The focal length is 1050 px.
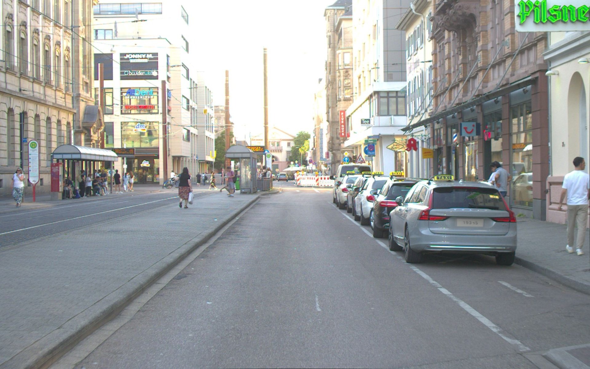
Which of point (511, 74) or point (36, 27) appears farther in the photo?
point (36, 27)

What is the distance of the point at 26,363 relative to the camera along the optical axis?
303 inches

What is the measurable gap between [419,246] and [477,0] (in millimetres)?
21548

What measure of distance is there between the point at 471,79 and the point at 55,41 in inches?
1576

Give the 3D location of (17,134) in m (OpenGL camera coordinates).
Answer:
(-16.98, 2.82, -65.00)

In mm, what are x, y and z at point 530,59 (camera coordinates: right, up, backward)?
(7243, 3666, -32168)

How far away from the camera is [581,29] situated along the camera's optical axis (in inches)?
925

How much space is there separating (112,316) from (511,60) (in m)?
26.1

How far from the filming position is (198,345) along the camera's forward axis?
9505 mm

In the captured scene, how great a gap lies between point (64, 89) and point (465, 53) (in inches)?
1550

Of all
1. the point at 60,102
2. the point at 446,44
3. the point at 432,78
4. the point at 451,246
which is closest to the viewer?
the point at 451,246

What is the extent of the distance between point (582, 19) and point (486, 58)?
56.4 ft

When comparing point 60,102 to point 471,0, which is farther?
point 60,102

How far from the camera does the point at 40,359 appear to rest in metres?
7.89

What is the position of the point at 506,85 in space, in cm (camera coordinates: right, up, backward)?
(706, 315, -3487)

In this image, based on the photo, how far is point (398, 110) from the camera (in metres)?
78.2

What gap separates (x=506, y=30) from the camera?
3633 cm

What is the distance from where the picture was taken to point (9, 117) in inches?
2437

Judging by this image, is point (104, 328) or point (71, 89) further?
point (71, 89)

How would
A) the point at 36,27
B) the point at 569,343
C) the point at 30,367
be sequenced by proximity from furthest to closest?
the point at 36,27, the point at 569,343, the point at 30,367

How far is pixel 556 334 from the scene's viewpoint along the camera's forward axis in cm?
1067

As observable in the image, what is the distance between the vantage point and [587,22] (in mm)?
23477

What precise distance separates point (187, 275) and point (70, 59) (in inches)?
2572
